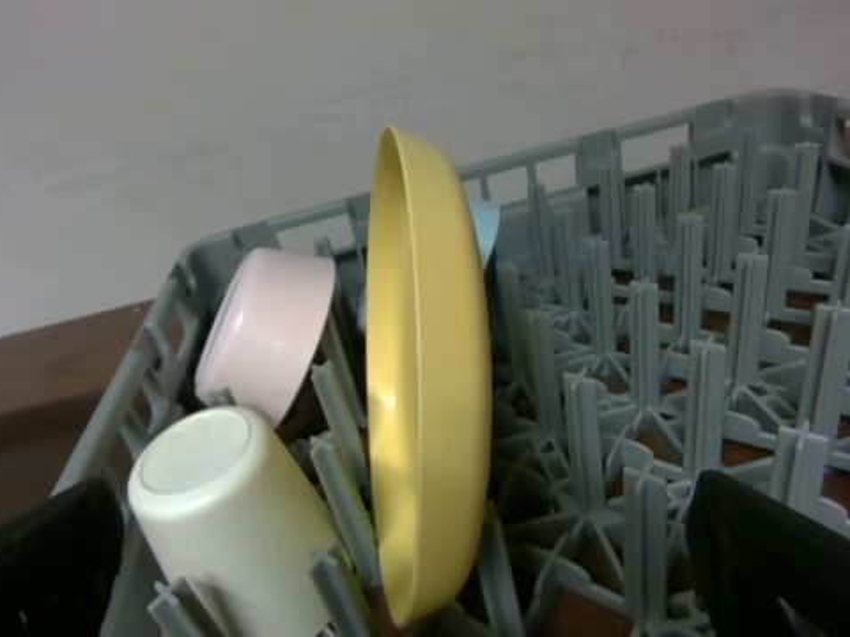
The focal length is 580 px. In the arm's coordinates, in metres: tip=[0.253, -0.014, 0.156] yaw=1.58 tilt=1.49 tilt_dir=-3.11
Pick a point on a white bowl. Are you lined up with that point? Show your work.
White bowl: pixel (266, 328)
Where the gripper would land if it went straight down: below the picture
Error right in the picture ~ -0.086 m
Error up in the picture ~ 0.195 m
Picture right, in the arm's axes = (cos(yaw), sin(yaw)) = (cos(1.58), sin(1.58)) = (-0.009, 1.000)
Picture up, in the arm's axes = (-sin(yaw), cos(yaw)) = (-1.000, -0.009)
Move = error right * picture right + error up * picture up = -0.086 * (-0.009, 1.000) + 0.195 * (-1.000, -0.009) = (-0.194, -0.088) m
New position = tip + move = (0.253, -0.014) + (-0.194, -0.088) = (0.059, -0.102) m
Distance to move = sqrt((-0.194)**2 + (-0.088)**2) = 0.213 m
Lined up (within 0.02 m)? 0.213 >= 0.02, so no
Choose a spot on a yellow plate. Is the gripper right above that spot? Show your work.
Yellow plate: pixel (425, 374)
Where the gripper would land if it went straight down: below the picture
Error right in the picture ~ 0.006 m
Error up in the picture ~ 0.049 m
Picture right, in the arm's axes = (cos(yaw), sin(yaw)) = (cos(1.58), sin(1.58)) = (-0.009, 1.000)
Picture up, in the arm's axes = (-sin(yaw), cos(yaw)) = (-1.000, -0.009)
Move = error right * picture right + error up * picture up = 0.006 * (-0.009, 1.000) + 0.049 * (-1.000, -0.009) = (-0.049, 0.006) m
New position = tip + move = (0.253, -0.014) + (-0.049, 0.006) = (0.204, -0.008) m
Distance to move = sqrt((-0.049)**2 + 0.006**2) = 0.049 m
Lined up (within 0.02 m)? 0.049 >= 0.02, so no
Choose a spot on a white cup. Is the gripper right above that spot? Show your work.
White cup: pixel (231, 505)
Where the gripper would land if it went straight down: below the picture
Error right in the picture ~ -0.075 m
Error up in the picture ~ 0.076 m
Picture right, in the arm's axes = (cos(yaw), sin(yaw)) = (cos(1.58), sin(1.58)) = (-0.009, 1.000)
Picture up, in the arm's axes = (-sin(yaw), cos(yaw)) = (-1.000, -0.009)
Move = error right * picture right + error up * picture up = -0.075 * (-0.009, 1.000) + 0.076 * (-1.000, -0.009) = (-0.075, -0.076) m
New position = tip + move = (0.253, -0.014) + (-0.075, -0.076) = (0.178, -0.090) m
Distance to move = sqrt((-0.075)**2 + (-0.076)**2) = 0.107 m
Lined up (within 0.02 m)? 0.107 >= 0.02, so no
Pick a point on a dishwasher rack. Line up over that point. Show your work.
Dishwasher rack: pixel (753, 356)
Where the gripper would land if it went straight down: below the picture
Error right in the picture ~ 0.160 m
Error up in the picture ~ 0.190 m
Picture right, in the arm's axes = (cos(yaw), sin(yaw)) = (cos(1.58), sin(1.58)) = (-0.009, 1.000)
Picture up, in the arm's axes = (-sin(yaw), cos(yaw)) = (-1.000, -0.009)
Move = error right * picture right + error up * picture up = 0.160 * (-0.009, 1.000) + 0.190 * (-1.000, -0.009) = (-0.191, 0.158) m
New position = tip + move = (0.253, -0.014) + (-0.191, 0.158) = (0.062, 0.144) m
Distance to move = sqrt((-0.191)**2 + 0.158**2) = 0.248 m
Lined up before the move (within 0.02 m)? 0.248 >= 0.02, so no
